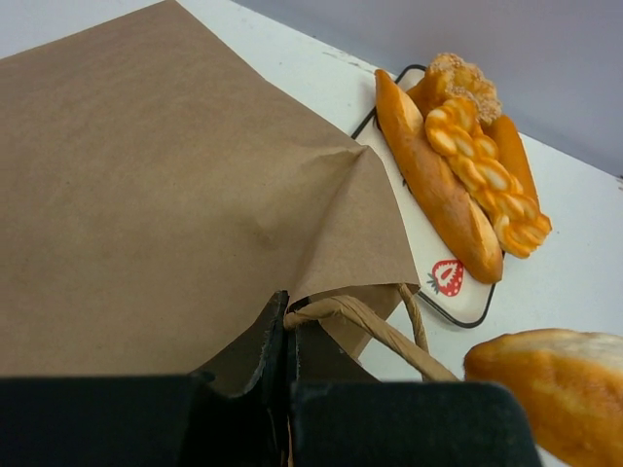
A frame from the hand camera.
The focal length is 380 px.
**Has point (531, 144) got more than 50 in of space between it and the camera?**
no

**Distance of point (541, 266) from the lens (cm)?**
around 56.9 cm

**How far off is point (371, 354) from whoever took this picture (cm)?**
around 39.8 cm

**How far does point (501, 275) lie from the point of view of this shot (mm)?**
around 479 mm

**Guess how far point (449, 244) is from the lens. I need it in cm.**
around 49.0 cm

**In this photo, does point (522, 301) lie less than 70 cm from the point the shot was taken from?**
yes

